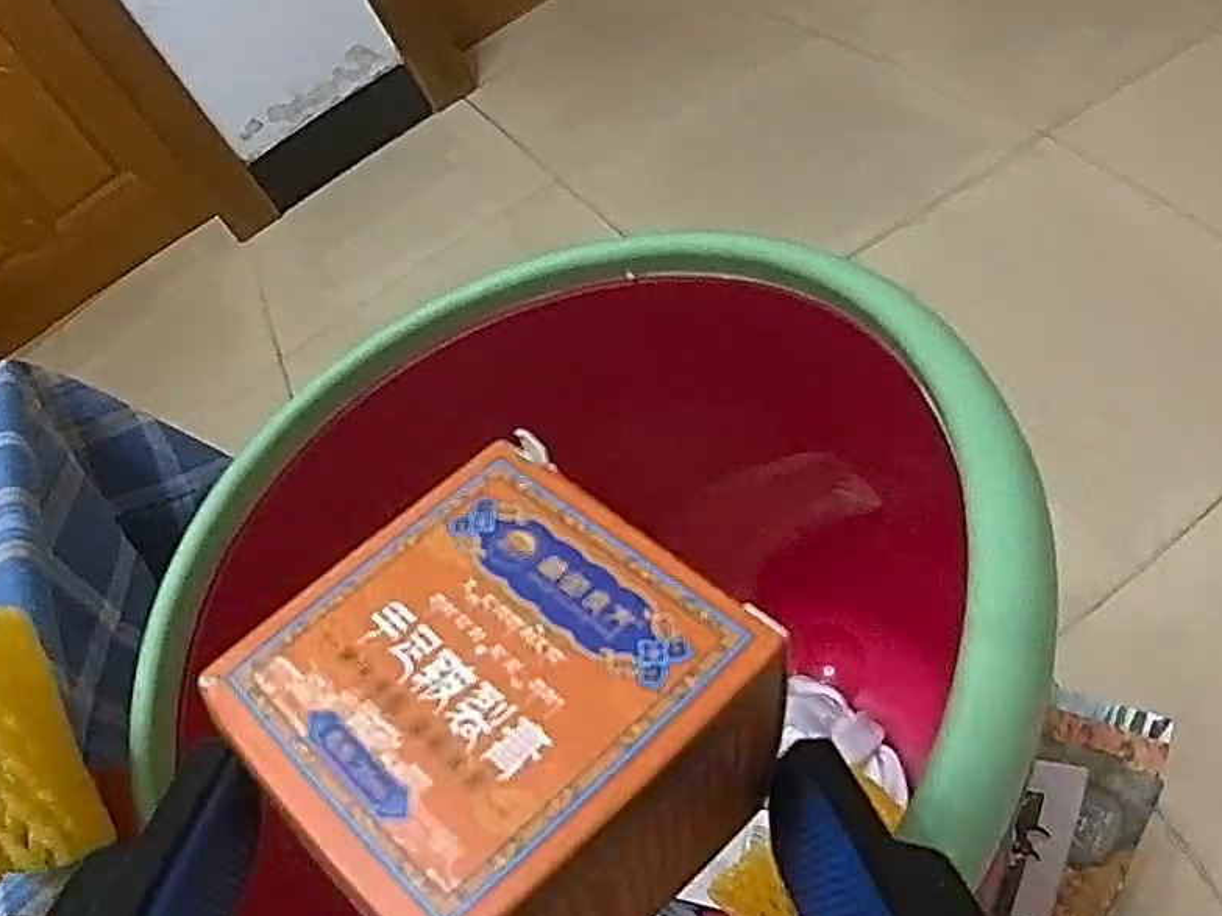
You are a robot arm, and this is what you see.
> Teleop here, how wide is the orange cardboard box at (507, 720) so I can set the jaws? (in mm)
The width of the orange cardboard box at (507, 720) is 50 millimetres.
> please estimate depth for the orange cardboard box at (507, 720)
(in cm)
The range from the camera to the orange cardboard box at (507, 720) is 9.5 centimetres.
